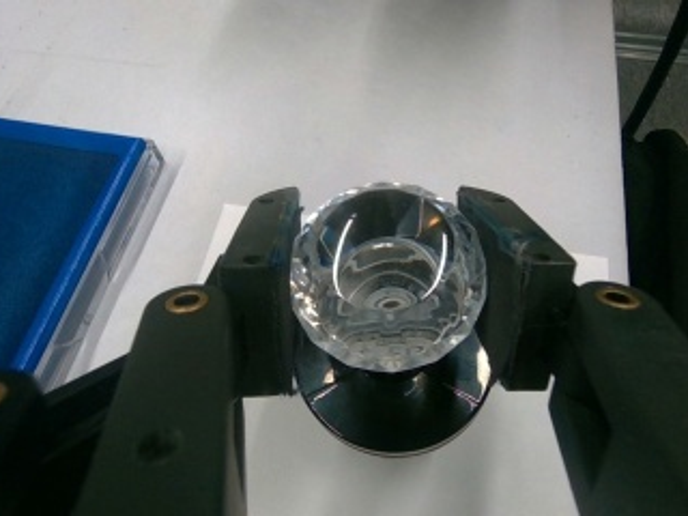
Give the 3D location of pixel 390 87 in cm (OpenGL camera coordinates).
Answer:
(2.1, 7.8, -21.1)

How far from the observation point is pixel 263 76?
21.8 centimetres

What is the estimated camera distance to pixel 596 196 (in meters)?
0.181

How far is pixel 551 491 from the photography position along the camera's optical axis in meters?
0.138

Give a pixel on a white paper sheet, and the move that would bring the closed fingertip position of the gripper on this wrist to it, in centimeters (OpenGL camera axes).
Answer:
(517, 446), offset (4.7, -6.4, -3.7)

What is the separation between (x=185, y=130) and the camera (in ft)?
0.680

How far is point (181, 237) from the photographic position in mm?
184

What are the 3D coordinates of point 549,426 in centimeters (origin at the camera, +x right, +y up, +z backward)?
(6.5, -5.4, -14.6)

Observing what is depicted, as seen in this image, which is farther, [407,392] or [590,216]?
[590,216]

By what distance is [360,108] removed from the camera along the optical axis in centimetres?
20.7

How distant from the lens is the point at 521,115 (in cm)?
20.0

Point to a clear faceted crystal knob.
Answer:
[388,267]

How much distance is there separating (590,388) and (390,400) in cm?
4.2

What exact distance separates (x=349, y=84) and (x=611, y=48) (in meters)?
0.124

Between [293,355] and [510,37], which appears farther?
[510,37]

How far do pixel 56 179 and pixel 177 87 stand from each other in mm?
70

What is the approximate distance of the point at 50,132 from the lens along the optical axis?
0.191m

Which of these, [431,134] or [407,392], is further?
[431,134]
